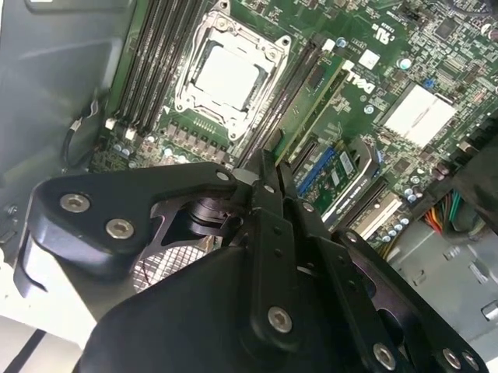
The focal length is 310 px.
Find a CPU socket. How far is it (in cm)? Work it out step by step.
Position in the image: (234, 67)
Edge pixels: (204, 116), (251, 30)
Size in the image = √((251 - 204)² + (116 - 30)²) = 98 px
Actual size ≈ 8.2 cm
Depth = focal length · actual size / size in the image = 310 · 8.2 / 98 = 25.9 cm
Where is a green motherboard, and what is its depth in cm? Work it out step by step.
Position in the image: (366, 61)
Edge pixels: (123, 51), (469, 135)
Size in the image = √((469 - 123)² + (135 - 51)²) = 356 px
Actual size ≈ 31.4 cm
Depth = focal length · actual size / size in the image = 310 · 31.4 / 356 = 27.3 cm
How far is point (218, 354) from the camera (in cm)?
6.1
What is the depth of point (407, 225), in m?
0.32
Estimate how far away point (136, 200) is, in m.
0.09
